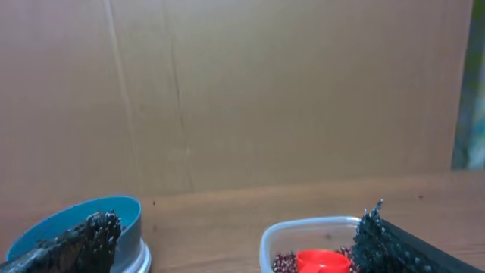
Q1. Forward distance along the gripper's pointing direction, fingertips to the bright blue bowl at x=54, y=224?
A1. Approximately 22.4cm.

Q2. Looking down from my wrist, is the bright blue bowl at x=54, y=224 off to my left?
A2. yep

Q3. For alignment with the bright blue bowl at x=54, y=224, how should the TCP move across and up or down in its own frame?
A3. Left by 30.1cm, then down by 22.4cm.

